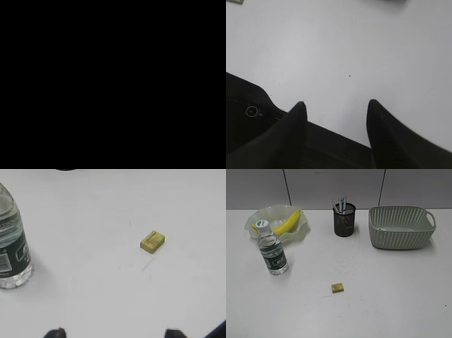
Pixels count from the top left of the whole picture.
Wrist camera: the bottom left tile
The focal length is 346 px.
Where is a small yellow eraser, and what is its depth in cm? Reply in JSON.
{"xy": [153, 240], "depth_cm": 48.8}
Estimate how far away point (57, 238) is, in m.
0.510
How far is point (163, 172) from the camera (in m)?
0.618
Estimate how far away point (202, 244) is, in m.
0.498
